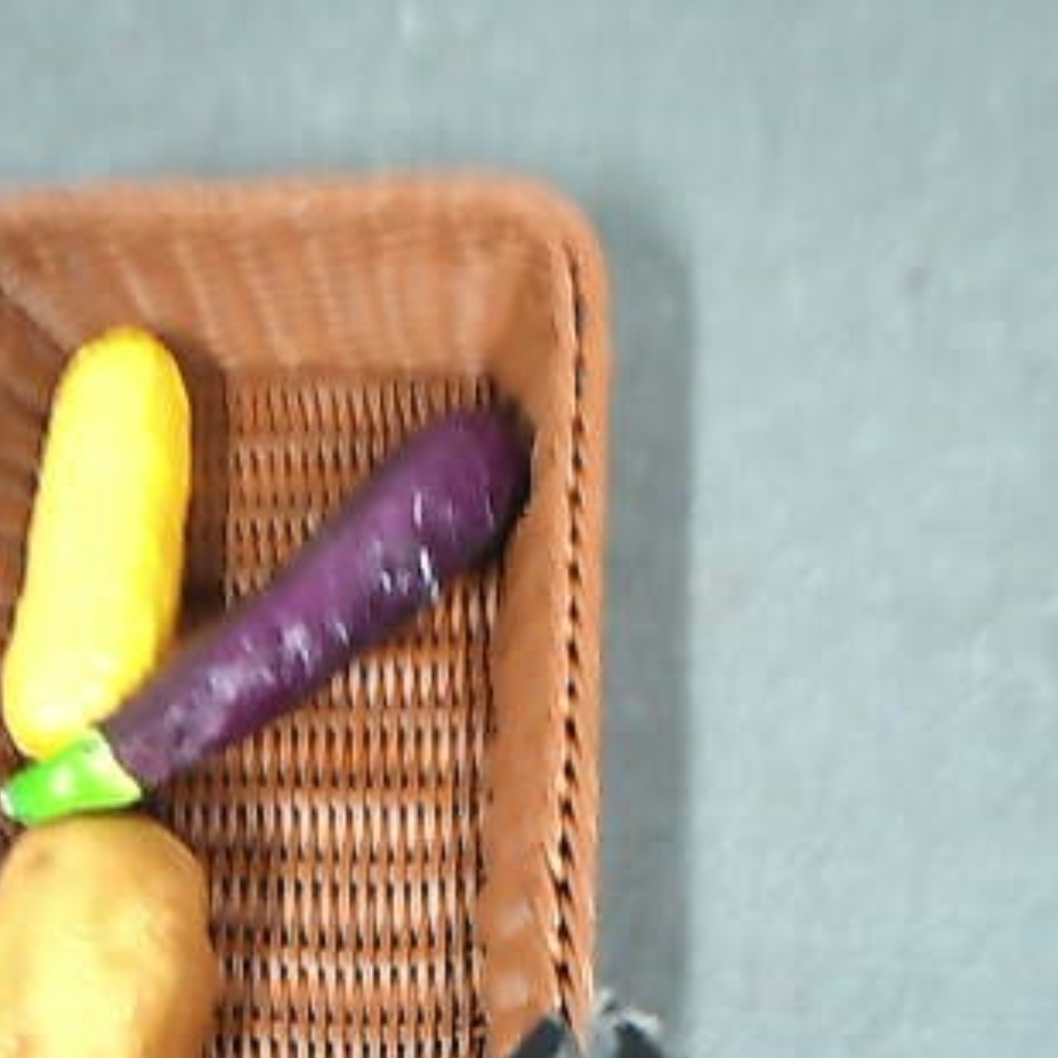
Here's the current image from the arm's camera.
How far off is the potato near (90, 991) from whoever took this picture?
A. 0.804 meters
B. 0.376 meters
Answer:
B. 0.376 meters
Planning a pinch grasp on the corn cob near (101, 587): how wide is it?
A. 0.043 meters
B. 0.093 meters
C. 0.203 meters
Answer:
A. 0.043 meters
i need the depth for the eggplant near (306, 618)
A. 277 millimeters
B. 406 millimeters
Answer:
B. 406 millimeters
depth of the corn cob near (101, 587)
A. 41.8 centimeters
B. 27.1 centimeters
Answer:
A. 41.8 centimeters
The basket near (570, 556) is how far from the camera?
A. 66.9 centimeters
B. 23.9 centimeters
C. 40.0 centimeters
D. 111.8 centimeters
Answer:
C. 40.0 centimeters
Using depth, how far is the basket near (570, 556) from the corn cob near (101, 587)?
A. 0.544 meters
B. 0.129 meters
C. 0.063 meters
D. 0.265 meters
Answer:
B. 0.129 meters
